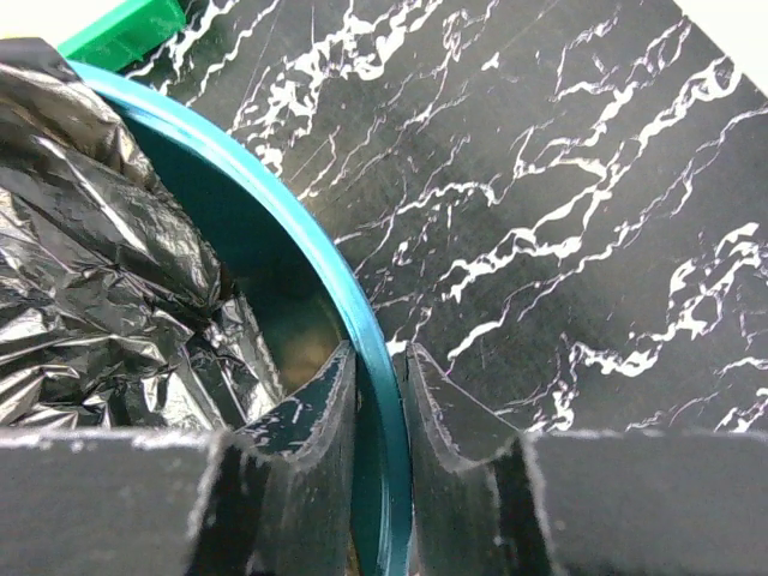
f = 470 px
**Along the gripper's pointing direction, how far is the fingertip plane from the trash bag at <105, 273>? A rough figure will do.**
1 cm.

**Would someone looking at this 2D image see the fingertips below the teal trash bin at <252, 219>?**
Yes.

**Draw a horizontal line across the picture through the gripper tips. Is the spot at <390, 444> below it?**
Yes.

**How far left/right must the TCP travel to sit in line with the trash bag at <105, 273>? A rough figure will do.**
Left: 8 cm.

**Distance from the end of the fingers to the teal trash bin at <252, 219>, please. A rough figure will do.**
6 cm.

